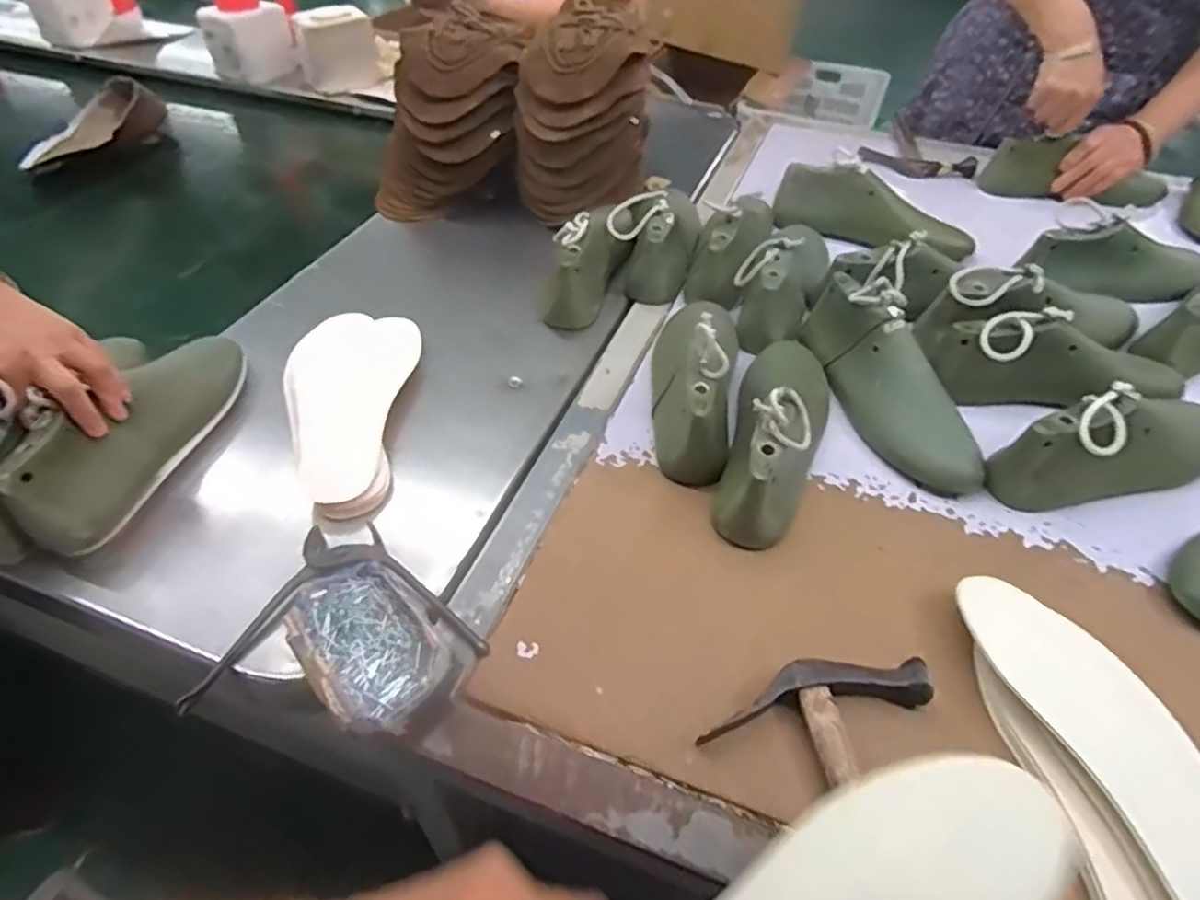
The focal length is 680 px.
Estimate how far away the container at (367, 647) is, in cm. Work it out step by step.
Edges: (303, 584), (423, 705)
Physical size: about 11.9 cm
Size in pixels = sqrt((423 - 303)^2 + (705 - 584)^2) = 170 px
Depth = focal length * physical size / size in pixels = 680 * 11.9 / 170 = 47.6 cm
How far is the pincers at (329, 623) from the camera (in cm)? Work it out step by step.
Edges: (321, 530), (177, 714)
Physical size: about 17.7 cm
Size in pixels = sqrt((321 - 177)^2 + (714 - 530)^2) = 234 px
Depth = focal length * physical size / size in pixels = 680 * 17.7 / 234 = 51.4 cm
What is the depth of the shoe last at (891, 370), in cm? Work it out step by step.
Edges: (833, 274), (968, 494)
Physical size: about 24.6 cm
Size in pixels = sqrt((968 - 833)^2 + (494 - 274)^2) = 258 px
Depth = focal length * physical size / size in pixels = 680 * 24.6 / 258 = 64.8 cm
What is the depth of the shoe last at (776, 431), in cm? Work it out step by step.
Edges: (795, 340), (746, 549)
Physical size: about 18.9 cm
Size in pixels = sqrt((795 - 746)^2 + (549 - 340)^2) = 215 px
Depth = focal length * physical size / size in pixels = 680 * 18.9 / 215 = 59.8 cm
